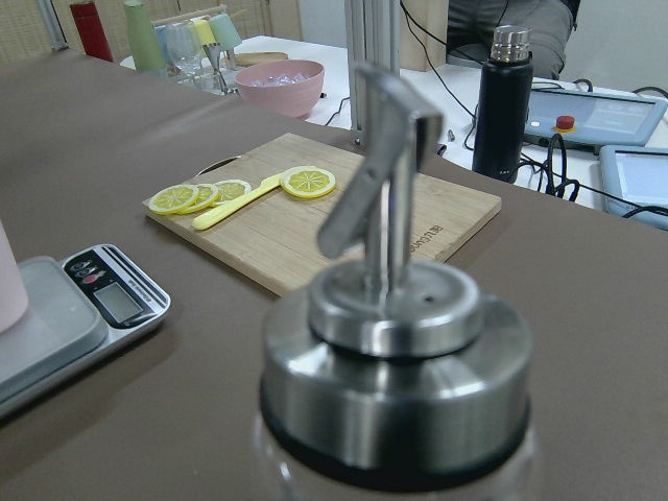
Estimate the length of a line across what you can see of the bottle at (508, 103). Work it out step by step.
Physical span ≈ 6.6 cm
Opposite edges: (480, 99), (527, 106)
Span in the image = √((527 − 480)² + (106 − 99)²) = 48 px
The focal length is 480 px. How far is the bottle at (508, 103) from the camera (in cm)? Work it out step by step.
Distance = focal length × physical span ÷ span in the image = 480 × 6.6 ÷ 48 = 66.0 cm
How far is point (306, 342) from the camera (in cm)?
20.1
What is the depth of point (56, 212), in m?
0.589
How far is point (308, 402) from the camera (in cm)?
18.9
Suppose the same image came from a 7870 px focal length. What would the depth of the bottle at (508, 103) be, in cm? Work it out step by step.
Distance = focal length × physical span ÷ span in the image = 7870 × 6.6 ÷ 48 = 1082.1 cm
